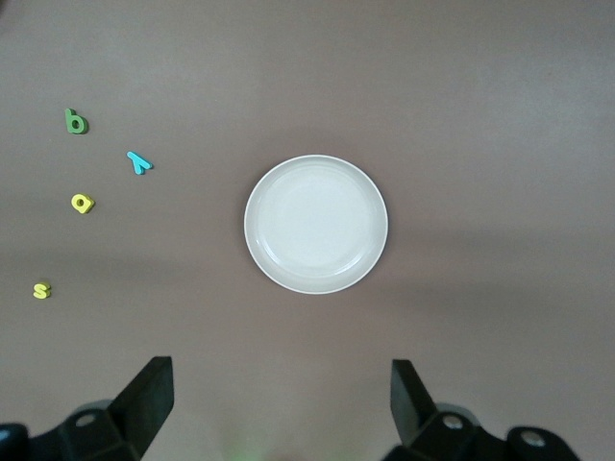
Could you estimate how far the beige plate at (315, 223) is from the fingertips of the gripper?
37.7 centimetres
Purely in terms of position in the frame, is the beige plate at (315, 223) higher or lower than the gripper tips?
higher
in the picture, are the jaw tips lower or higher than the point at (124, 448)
higher
